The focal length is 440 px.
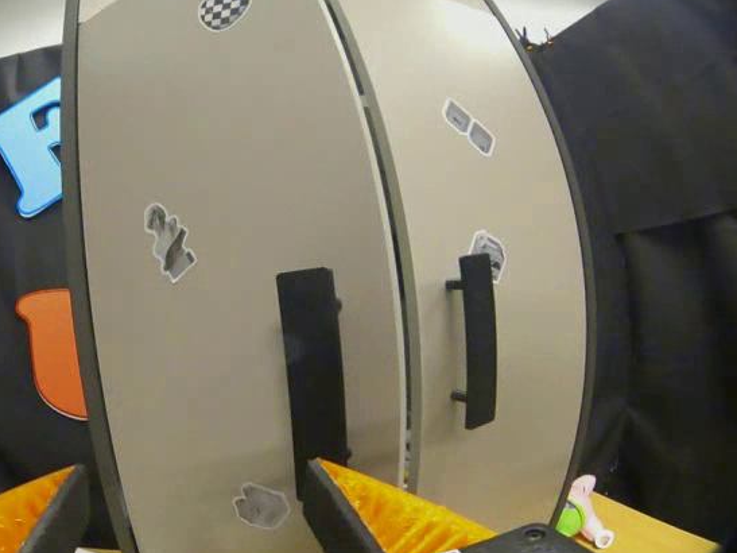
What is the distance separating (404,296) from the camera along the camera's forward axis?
277 mm

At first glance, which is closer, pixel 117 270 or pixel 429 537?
pixel 429 537

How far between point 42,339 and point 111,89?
64.7 cm

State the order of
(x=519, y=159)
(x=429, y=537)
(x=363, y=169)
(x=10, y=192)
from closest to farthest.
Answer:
1. (x=429, y=537)
2. (x=363, y=169)
3. (x=519, y=159)
4. (x=10, y=192)

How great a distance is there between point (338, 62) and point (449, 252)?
0.17m

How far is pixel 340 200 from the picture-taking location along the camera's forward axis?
268mm

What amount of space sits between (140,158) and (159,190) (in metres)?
0.04

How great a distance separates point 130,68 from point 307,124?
0.582 ft

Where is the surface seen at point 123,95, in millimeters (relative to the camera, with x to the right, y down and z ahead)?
(-189, -177, 287)

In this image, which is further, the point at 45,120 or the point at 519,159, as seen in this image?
the point at 45,120

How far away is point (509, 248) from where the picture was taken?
0.34 metres

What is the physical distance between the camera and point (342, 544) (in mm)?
106

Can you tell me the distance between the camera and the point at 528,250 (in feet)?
1.17

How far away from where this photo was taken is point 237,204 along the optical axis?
27.4cm

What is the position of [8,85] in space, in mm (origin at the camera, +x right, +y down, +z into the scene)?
(-772, -535, 646)

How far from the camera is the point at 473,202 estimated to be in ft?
1.05

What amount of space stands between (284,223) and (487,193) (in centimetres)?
16.6

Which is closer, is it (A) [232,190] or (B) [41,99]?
(A) [232,190]

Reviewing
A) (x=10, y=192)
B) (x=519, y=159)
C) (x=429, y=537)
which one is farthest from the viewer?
(x=10, y=192)

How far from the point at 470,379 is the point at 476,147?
0.655ft

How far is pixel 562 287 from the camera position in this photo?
1.262 feet

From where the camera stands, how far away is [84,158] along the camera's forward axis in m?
0.29

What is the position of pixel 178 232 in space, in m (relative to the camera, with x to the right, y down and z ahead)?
(-0.132, -0.036, 0.279)
